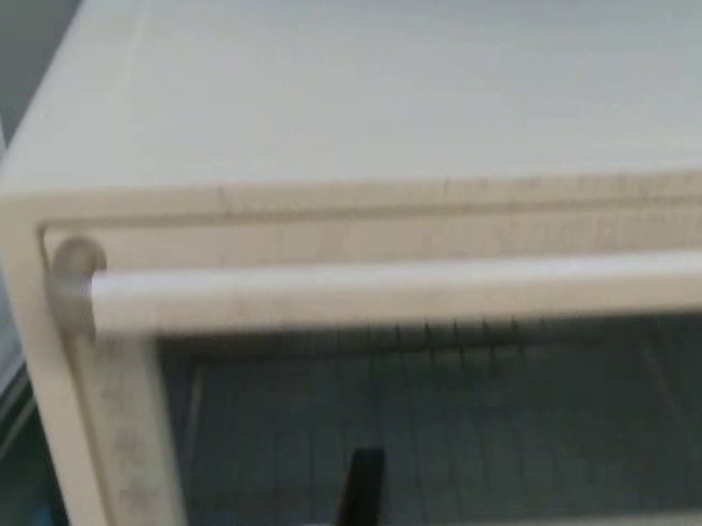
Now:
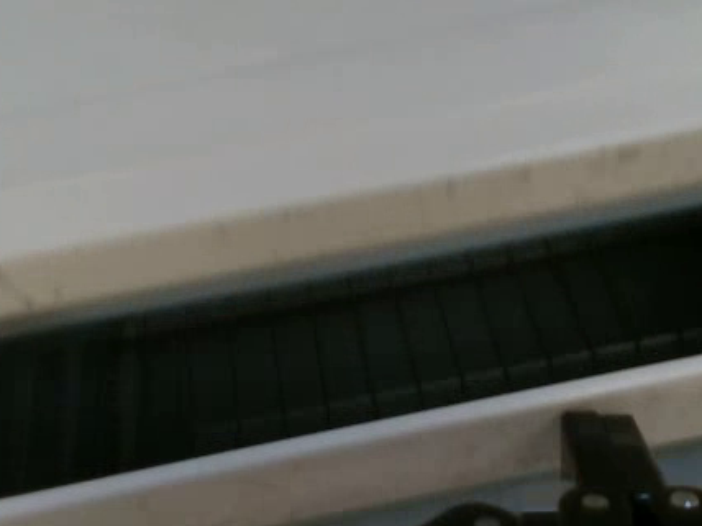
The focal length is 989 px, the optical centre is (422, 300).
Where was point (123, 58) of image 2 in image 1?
[274, 111]
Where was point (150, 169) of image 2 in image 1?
[288, 158]
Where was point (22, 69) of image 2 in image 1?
[219, 110]
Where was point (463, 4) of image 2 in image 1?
[462, 108]
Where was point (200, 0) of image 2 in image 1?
[318, 91]
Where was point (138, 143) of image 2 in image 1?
[282, 147]
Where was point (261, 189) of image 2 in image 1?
[345, 171]
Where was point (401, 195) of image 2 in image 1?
[415, 182]
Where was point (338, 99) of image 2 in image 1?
[389, 140]
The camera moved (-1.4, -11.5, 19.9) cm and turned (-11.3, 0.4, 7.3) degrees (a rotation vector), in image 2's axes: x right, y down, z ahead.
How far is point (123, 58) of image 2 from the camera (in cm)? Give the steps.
Same point in image 1: (274, 111)
Lens distortion: small
Corrected for the turn = (274, 111) rotated by (11.3, -0.4, -7.3) degrees = (221, -79)
Parallax in y = -79 - 58 = -137 px
Pixels from centre = -79 - 300 = -379 px
Depth = (focal length × move down - pixels from centre × move ahead) / parallax = (989 × (-11.5) - (-379) × 19.9) / (-137) = (-11373.5 - (-7542.1)) / (-137) = -3831.4 / (-137) = 28.0 cm
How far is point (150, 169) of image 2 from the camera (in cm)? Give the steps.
Same point in image 1: (288, 158)
Lens distortion: small
Corrected for the turn = (288, 158) rotated by (11.3, -0.4, -7.3) degrees = (244, -29)
Parallax in y = -29 - 169 = -198 px
Pixels from centre = -29 - 300 = -329 px
Depth = (focal length × move down - pixels from centre × move ahead) / parallax = (989 × (-11.5) - (-329) × 19.9) / (-198) = (-11373.5 - (-6547.1)) / (-198) = -4826.4 / (-198) = 24.4 cm
